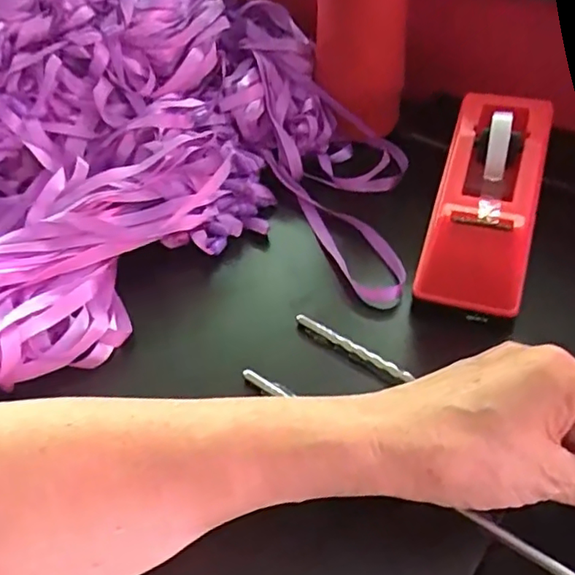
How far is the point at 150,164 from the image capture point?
0.407 metres

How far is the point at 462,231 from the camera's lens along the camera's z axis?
0.313 metres

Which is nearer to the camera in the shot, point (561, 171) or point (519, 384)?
point (519, 384)

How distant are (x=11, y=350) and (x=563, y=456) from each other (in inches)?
10.81

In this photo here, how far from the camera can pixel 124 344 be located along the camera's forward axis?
34.2 cm

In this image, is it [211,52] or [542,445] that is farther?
[211,52]

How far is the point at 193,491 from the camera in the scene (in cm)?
23.1

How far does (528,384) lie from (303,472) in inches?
3.89

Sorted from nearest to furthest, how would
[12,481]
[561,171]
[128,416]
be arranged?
[12,481], [128,416], [561,171]

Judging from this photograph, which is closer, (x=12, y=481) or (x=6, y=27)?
(x=12, y=481)

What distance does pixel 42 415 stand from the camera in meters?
0.243

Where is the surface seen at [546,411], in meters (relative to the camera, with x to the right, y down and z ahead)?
(0.105, 0.050, 0.236)

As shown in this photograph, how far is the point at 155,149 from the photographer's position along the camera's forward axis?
416 millimetres

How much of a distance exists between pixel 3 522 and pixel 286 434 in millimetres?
112

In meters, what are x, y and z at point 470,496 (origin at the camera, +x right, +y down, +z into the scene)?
(0.073, 0.083, 0.230)

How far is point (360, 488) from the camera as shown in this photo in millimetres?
233

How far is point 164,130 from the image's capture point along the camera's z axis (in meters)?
0.423

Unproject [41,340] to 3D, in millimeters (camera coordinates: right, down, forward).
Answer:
(-136, 29, 321)

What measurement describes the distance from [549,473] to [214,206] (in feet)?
0.888

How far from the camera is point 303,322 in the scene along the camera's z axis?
345 millimetres

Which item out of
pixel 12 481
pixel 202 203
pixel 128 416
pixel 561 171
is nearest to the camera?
pixel 12 481

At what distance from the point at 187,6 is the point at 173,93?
9.4cm

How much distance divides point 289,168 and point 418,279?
16.2cm
